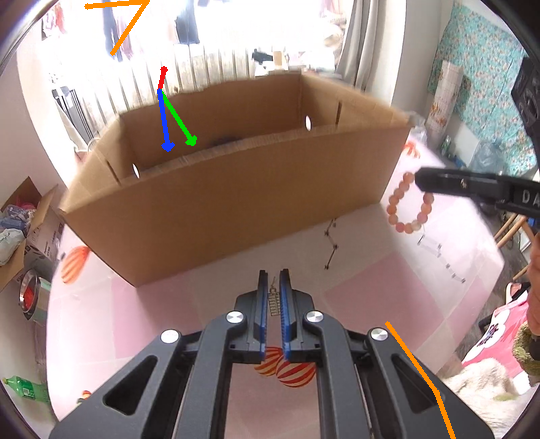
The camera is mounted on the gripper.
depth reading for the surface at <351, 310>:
5.8 inches.
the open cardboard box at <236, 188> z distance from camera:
4.9 inches.
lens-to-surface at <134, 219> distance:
4.2 inches.
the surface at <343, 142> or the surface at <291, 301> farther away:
The surface at <343, 142>.
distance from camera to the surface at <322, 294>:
6.3 inches.
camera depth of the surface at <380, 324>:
5.4 inches.
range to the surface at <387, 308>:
5.8 inches.
